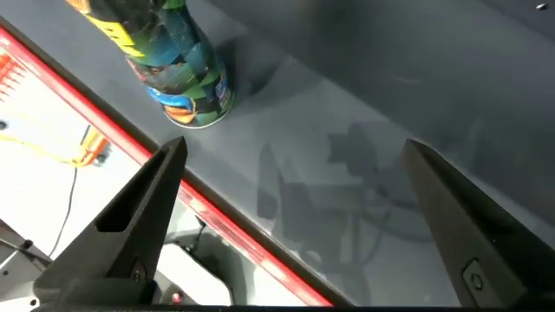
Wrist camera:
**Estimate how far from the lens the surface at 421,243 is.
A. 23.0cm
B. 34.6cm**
A

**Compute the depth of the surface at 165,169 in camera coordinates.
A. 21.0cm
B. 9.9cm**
B

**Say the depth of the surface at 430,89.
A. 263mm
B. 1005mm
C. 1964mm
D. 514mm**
A

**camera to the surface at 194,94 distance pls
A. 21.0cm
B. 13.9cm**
A

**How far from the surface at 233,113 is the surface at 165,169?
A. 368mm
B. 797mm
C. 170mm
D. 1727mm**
C

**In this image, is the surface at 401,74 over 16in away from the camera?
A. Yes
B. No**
B

